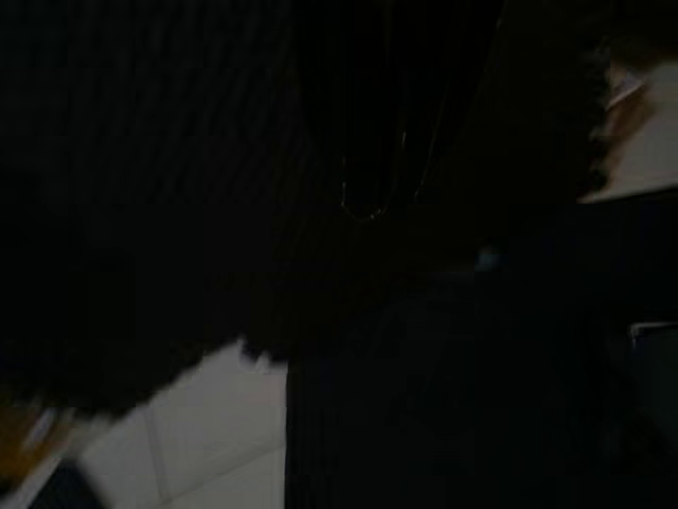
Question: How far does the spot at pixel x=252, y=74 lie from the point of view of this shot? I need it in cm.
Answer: ~11.3 cm

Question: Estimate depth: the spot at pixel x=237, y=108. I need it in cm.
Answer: ~11.8 cm

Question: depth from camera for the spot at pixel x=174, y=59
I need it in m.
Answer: ~0.108 m

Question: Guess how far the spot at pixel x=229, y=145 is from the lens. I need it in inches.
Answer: ~4.9 in

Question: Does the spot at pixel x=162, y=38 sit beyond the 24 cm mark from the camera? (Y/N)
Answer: N

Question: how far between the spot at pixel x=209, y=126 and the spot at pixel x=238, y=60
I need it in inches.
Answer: ~0.8 in

